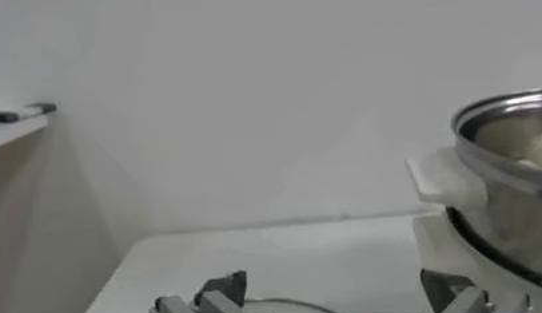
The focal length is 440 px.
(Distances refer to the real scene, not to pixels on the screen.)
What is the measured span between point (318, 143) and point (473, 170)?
0.375 metres

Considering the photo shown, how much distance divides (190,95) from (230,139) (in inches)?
3.36

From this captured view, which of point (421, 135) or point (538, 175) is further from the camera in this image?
point (421, 135)

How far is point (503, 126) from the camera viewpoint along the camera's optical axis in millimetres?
414

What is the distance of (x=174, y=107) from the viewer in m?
0.664

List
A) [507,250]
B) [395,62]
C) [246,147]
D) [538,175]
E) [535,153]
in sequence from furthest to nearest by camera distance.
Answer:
1. [246,147]
2. [395,62]
3. [535,153]
4. [507,250]
5. [538,175]

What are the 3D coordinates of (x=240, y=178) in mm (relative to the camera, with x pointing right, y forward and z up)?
(-45, 690, -35)

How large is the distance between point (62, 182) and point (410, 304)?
0.553 meters

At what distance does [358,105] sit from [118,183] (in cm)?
39.1

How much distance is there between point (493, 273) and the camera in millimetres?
279

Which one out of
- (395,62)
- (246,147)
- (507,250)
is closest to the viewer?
(507,250)

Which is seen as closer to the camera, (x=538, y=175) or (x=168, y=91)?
(x=538, y=175)

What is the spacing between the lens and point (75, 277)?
771mm

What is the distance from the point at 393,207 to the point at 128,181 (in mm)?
417

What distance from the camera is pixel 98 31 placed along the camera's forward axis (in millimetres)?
638

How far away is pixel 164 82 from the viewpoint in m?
0.652

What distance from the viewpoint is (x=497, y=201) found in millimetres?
271

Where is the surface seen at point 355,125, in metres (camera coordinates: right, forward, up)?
(0.127, 0.647, 0.046)

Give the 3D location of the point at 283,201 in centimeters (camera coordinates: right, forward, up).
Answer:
(2.2, 69.5, -7.1)

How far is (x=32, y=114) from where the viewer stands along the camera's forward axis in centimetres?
63.7

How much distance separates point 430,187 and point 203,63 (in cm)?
42.5

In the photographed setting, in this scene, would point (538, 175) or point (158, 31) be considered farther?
point (158, 31)

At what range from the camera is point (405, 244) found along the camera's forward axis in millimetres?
595
